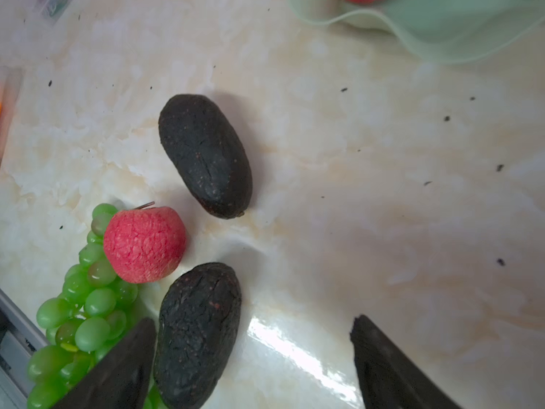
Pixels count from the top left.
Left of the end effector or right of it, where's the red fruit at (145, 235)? left
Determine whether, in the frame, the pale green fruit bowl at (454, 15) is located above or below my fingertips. above
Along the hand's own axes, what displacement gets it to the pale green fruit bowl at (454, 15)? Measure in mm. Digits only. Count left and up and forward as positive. (-138, +112, +132)
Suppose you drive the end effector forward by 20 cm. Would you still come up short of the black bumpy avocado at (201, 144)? no
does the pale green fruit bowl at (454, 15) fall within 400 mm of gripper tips yes
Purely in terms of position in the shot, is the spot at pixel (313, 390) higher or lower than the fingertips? lower
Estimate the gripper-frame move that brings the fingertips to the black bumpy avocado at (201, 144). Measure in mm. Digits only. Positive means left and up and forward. (+30, +42, +91)
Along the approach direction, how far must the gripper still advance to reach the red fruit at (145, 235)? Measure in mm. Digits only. 69
